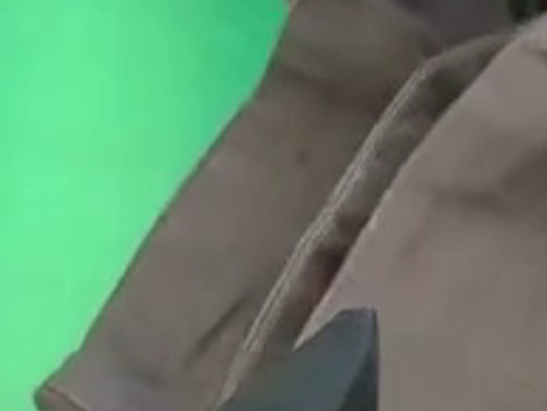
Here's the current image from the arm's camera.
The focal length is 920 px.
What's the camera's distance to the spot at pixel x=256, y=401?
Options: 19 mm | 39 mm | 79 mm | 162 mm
79 mm
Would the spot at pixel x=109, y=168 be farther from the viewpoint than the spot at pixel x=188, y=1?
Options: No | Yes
No
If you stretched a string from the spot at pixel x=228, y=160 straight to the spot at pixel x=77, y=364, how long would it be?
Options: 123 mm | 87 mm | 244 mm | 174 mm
87 mm
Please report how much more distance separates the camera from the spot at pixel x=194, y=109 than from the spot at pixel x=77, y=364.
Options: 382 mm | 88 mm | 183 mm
88 mm
